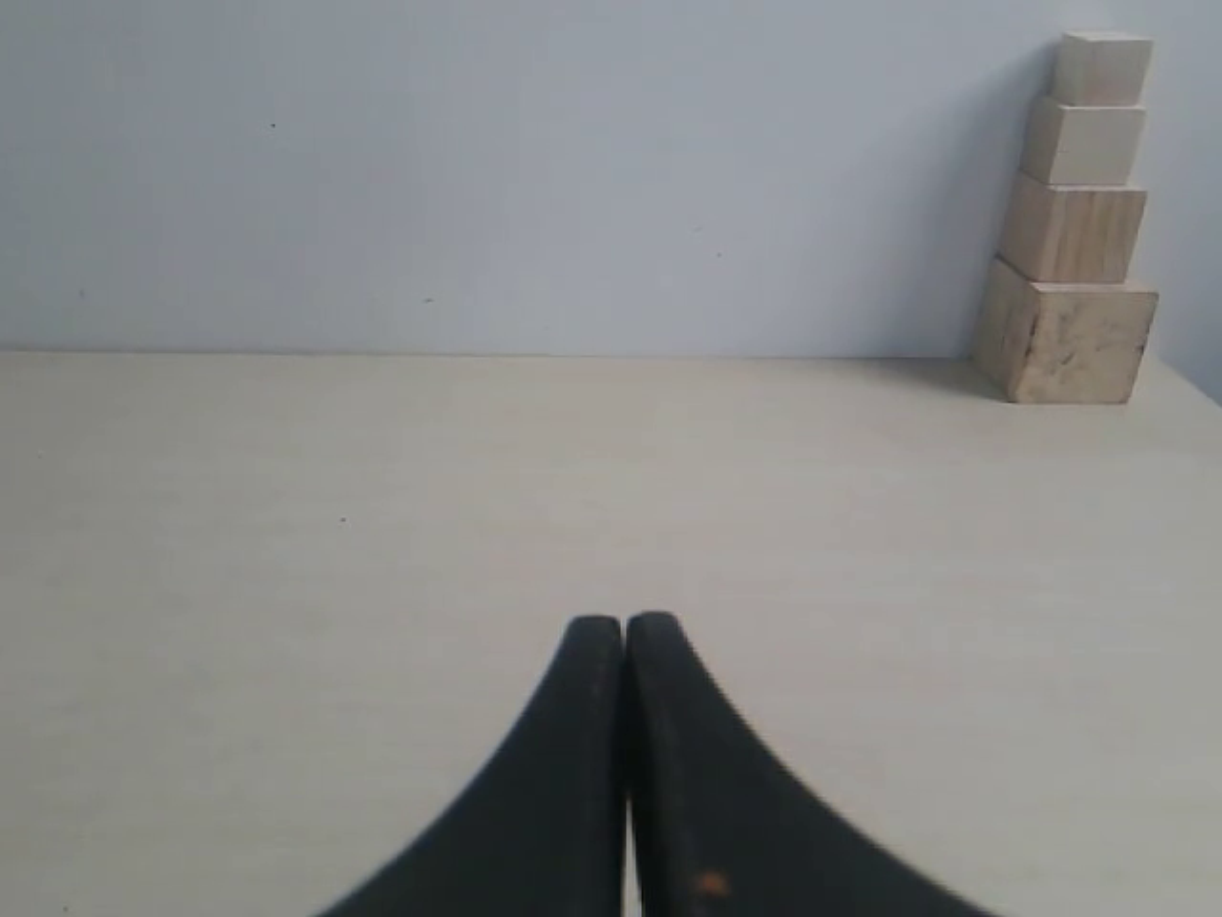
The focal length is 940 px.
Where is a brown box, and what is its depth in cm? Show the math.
Location: (1054, 342)
Endpoints: (1051, 402), (1071, 285)
Apparent size = sqrt((1071 - 1051)^2 + (402 - 285)^2) = 119 px
Real size: about 8.1 cm
Distance from the camera = focal length * real size / apparent size = 940 * 8.1 / 119 = 64.0 cm
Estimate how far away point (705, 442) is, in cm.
58.6
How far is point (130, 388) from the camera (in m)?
0.633
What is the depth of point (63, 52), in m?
0.593
